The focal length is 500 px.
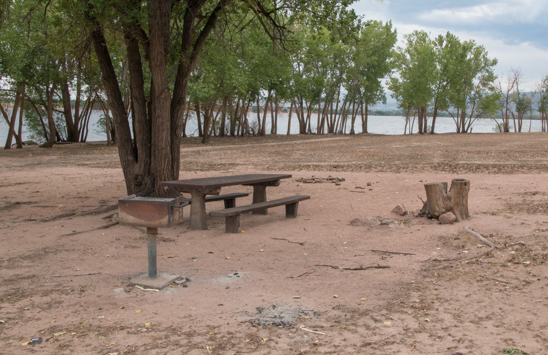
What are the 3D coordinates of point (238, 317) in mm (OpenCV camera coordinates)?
(-273, 1090, 3859)

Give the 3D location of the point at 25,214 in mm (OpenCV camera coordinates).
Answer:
(-4108, 612, 8219)

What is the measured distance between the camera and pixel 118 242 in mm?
6398

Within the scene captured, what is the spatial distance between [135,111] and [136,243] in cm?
279

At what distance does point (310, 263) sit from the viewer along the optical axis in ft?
17.6

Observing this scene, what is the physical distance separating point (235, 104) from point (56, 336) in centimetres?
4297

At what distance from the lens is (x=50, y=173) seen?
46.2ft

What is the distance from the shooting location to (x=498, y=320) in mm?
3705

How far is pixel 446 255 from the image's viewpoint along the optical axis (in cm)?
553

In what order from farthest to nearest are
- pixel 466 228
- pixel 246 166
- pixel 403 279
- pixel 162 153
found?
pixel 246 166, pixel 162 153, pixel 466 228, pixel 403 279

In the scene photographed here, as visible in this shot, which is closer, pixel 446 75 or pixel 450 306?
pixel 450 306

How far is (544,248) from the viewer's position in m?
5.47

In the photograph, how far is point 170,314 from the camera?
393 cm

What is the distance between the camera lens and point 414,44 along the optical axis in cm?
4462

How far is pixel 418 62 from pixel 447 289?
40.9m

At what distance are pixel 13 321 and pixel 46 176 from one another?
10357mm

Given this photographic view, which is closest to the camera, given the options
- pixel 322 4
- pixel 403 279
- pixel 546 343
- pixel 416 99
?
pixel 546 343

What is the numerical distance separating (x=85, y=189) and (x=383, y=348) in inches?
362

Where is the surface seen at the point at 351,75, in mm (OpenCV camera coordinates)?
(6413, -8477, 41156)

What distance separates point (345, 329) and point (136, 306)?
1735 mm

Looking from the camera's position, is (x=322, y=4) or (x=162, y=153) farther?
(x=322, y=4)

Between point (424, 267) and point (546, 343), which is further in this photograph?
point (424, 267)

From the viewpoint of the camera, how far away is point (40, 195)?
1010cm
